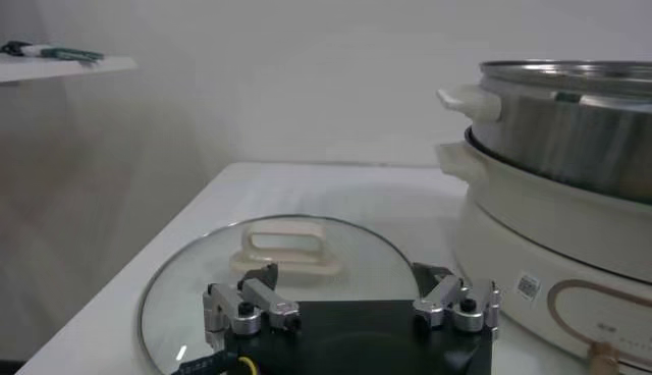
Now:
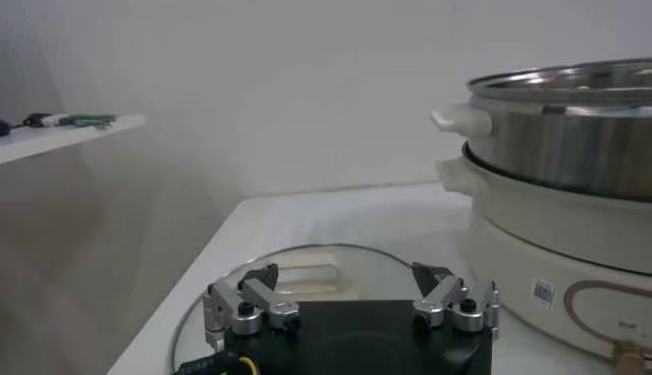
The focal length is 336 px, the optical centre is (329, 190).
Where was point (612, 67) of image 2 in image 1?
[628, 69]
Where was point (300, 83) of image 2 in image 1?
[304, 47]
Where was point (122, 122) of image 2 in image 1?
[110, 62]
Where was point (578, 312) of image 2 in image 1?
[559, 310]
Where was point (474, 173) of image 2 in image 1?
[474, 158]
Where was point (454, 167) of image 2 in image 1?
[455, 151]
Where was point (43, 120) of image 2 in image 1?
[23, 49]
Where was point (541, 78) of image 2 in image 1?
[557, 71]
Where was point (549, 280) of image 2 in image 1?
[536, 276]
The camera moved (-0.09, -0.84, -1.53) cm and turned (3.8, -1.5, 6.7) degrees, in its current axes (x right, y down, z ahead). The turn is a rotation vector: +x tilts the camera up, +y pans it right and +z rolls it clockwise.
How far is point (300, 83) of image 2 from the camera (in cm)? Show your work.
Match in image 1: (304, 47)
Lens distortion: small
With the camera's turn undone = (304, 47) rotated by (-3.8, 1.5, -6.7) degrees = (299, 76)
Shift in y = 76 − 83 = -7 px, too small to triangulate
Depth by eye ≈ 64.8 cm
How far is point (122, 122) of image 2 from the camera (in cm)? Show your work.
Match in image 1: (110, 62)
Lens distortion: small
With the camera's turn undone = (110, 62) rotated by (-3.8, 1.5, -6.7) degrees = (115, 113)
Shift in y = 113 − 122 = -9 px, too small to triangulate
Depth by eye ≈ 52.1 cm
